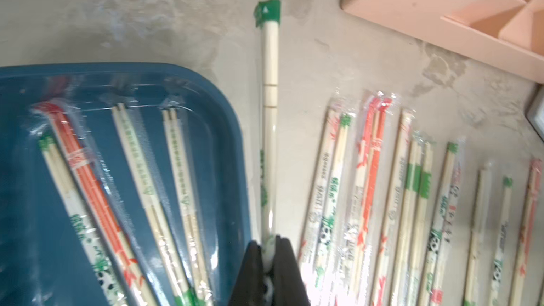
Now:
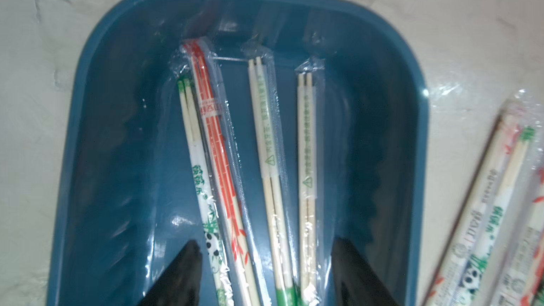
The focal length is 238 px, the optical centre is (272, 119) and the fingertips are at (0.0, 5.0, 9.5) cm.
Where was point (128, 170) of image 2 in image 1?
out of view
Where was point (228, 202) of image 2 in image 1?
[114, 239]
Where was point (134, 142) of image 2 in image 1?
out of view
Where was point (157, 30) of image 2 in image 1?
out of view
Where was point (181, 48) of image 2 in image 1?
[34, 110]
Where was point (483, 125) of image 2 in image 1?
[317, 120]
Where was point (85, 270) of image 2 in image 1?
out of view
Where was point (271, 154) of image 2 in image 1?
[148, 185]
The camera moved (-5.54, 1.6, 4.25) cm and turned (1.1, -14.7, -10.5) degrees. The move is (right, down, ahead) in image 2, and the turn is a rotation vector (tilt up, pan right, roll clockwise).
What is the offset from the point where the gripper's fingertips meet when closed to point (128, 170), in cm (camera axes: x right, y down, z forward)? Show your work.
Same point in image 1: out of view, so can't triangulate
Depth by eye ≈ 15.0 cm
Right of the camera = (x - centre x) * depth / focal length = (128 - 272) * 15.0 / 238 = -9.1 cm
Down from the camera = (y - centre y) * depth / focal length = (170 - 119) * 15.0 / 238 = 3.2 cm
From the fingertips = (right, down, depth) - fingertips = (-9.1, 3.2, 15.0) - (0.0, 5.0, 9.5) = (-9.1, -1.8, 5.5) cm
Between the fingers? no
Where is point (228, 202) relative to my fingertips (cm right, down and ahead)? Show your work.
Same point in image 1: (114, 239)
Lens distortion: small
With the camera's turn undone = (114, 239) rotated by (-1.1, 14.7, 10.5) degrees = (173, 207)
Parallax in x = 173 - 228 = -55 px
Pixels from centre = 173 - 272 = -99 px
Depth = (focal length * move right - pixels from centre * move ahead) / parallax = (238 * (-5.54) - (-99) * 4.25) / (-55) = (-1318.52 - (-420.75)) / (-55) = -897.77 / (-55) = 16.3 cm
Right of the camera ≈ -3.0 cm
Down from the camera ≈ 5.4 cm
From the fingertips = (right, down, depth) - fingertips = (-3.0, 5.4, 16.3) - (0.0, 5.0, 9.5) = (-3.0, 0.4, 6.8) cm
Between the fingers? no
